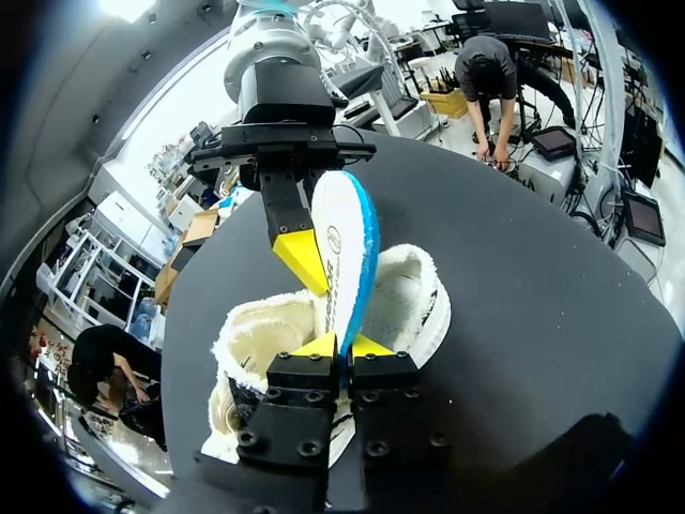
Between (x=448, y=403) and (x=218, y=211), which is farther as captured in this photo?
(x=218, y=211)

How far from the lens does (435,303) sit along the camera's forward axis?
0.121 metres

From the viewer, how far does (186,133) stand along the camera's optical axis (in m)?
3.099

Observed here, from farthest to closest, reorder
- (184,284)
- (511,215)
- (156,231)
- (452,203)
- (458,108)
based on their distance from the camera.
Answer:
(156,231) > (458,108) > (184,284) > (452,203) > (511,215)

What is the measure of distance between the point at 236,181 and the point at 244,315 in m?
1.339

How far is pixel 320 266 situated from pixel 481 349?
0.126m

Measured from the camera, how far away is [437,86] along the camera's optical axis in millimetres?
1522

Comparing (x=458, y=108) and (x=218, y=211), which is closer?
(x=218, y=211)

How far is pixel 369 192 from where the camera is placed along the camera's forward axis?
11.38 inches

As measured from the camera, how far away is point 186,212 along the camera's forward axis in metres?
3.001

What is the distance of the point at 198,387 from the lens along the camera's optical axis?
9.54 inches

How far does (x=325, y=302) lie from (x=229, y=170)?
1390 millimetres

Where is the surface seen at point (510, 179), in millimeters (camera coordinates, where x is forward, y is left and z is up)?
(188, -178, 78)

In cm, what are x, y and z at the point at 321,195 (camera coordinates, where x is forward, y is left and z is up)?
(11.8, 1.2, 3.0)

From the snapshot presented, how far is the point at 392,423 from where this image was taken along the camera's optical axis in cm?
5.3

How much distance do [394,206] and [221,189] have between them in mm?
1355

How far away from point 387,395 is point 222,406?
11.4 cm

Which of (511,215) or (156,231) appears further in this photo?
(156,231)

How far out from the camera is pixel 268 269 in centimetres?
30.6

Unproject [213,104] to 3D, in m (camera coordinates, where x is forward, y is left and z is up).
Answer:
(3.041, 2.457, 2.754)

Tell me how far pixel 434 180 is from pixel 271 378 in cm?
25.3

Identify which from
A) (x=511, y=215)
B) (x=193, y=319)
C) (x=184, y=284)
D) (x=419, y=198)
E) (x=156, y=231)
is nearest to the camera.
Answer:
(x=511, y=215)

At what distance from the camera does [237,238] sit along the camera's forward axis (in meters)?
0.429
